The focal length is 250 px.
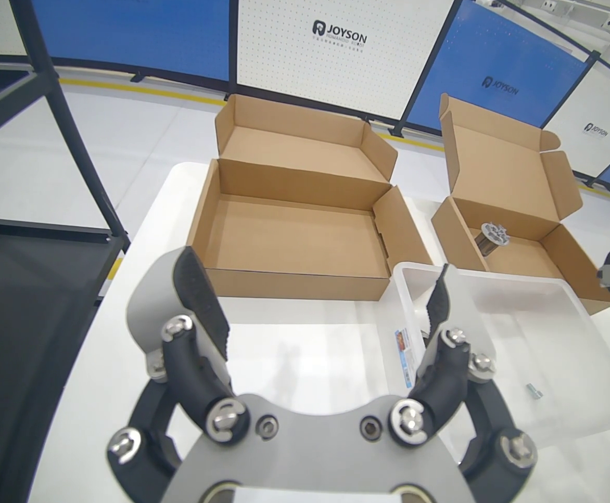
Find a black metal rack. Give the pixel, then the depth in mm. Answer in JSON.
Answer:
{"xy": [74, 140], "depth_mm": 382}

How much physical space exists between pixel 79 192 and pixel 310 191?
4.083 ft

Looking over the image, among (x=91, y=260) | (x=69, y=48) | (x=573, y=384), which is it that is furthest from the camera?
(x=69, y=48)

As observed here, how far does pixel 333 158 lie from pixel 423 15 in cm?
186.4

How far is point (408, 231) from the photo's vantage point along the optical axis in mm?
392

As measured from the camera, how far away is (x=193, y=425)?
23.6 centimetres

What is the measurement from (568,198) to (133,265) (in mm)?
866

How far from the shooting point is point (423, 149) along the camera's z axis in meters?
2.212

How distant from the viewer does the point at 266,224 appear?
1.387 feet

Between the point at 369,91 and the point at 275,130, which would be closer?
the point at 275,130

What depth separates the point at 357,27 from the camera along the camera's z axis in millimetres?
1573

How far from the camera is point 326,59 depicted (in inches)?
67.16

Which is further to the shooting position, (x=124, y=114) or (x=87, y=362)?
(x=124, y=114)

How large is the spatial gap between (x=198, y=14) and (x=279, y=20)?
493 millimetres

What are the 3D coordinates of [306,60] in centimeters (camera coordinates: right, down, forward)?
(0.6, -132.7, 169.8)

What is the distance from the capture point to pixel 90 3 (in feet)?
4.483

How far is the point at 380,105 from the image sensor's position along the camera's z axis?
2.001 meters

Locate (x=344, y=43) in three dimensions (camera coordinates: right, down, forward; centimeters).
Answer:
(26.7, -141.2, 164.2)
